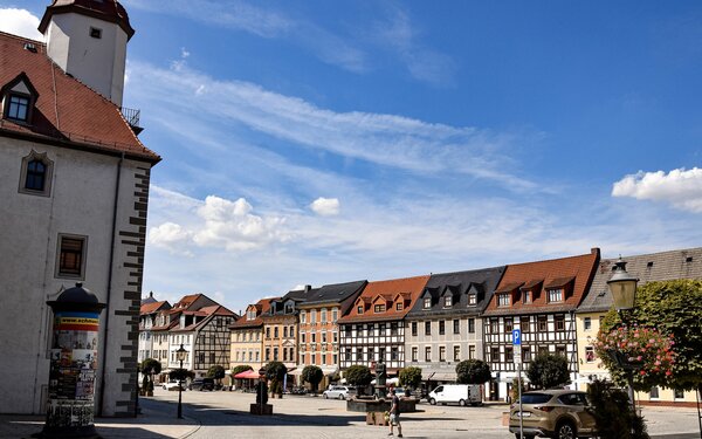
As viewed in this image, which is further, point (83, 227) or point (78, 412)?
point (83, 227)

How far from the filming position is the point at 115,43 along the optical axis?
3341cm

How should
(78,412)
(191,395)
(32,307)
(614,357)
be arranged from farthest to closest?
1. (191,395)
2. (32,307)
3. (78,412)
4. (614,357)

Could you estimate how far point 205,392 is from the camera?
7419 cm

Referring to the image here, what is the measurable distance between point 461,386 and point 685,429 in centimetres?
2632

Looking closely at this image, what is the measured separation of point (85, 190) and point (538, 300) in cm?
4140

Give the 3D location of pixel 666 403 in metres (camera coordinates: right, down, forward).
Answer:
(22.23, 12.95, 47.34)

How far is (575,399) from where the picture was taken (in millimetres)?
20312

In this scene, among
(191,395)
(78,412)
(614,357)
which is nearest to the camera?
(614,357)

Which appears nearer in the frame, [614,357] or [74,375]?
[614,357]

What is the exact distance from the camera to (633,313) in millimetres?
18969

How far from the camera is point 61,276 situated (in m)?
26.2

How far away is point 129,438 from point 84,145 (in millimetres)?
13175

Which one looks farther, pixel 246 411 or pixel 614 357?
pixel 246 411

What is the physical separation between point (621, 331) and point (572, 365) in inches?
1551

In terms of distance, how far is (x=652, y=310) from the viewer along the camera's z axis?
18.5 meters

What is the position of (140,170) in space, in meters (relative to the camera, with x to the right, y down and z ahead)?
(-8.97, -2.10, 28.67)

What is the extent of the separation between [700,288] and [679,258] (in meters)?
36.1

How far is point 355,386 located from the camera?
210ft

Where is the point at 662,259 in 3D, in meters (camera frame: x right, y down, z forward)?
(24.45, 3.12, 52.66)

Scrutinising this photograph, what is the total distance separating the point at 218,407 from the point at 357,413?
9288mm

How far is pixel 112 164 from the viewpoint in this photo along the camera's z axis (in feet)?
92.3

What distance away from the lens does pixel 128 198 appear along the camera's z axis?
1110 inches
